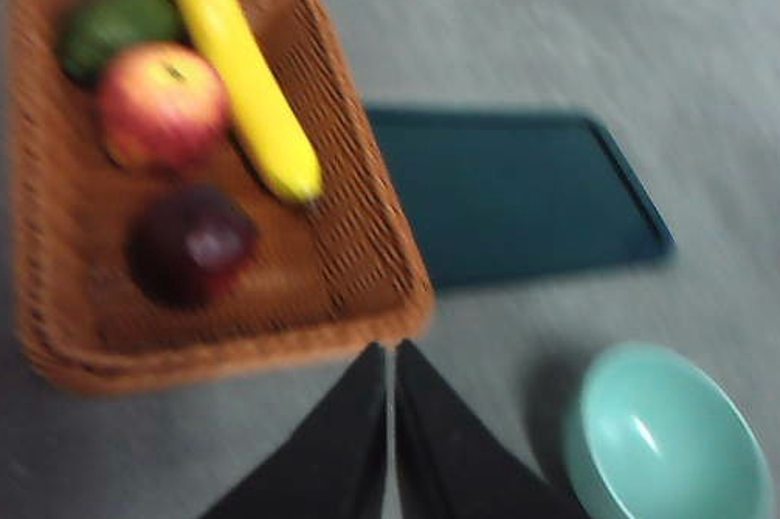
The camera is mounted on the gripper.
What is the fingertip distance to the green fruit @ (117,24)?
The gap is 36 centimeters.
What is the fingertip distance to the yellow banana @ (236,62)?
The gap is 35 centimeters.
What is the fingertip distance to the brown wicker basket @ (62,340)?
The gap is 22 centimeters.
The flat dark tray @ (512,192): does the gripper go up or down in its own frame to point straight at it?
Move down.
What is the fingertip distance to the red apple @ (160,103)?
The gap is 29 centimeters.
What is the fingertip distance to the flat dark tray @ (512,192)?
The gap is 43 centimeters.
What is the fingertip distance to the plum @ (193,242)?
The gap is 24 centimeters.
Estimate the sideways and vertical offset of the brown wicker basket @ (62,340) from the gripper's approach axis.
Shift 14 centimeters left and 9 centimeters down.
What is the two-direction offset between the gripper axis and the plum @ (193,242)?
It's 10 centimeters left and 7 centimeters down.
